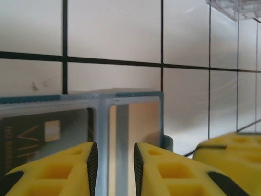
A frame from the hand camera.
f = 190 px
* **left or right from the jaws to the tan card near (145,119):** Right.
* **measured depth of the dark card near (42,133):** 10.7 cm.
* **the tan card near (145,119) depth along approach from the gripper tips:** 6.2 cm.
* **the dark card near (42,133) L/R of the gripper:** Left.
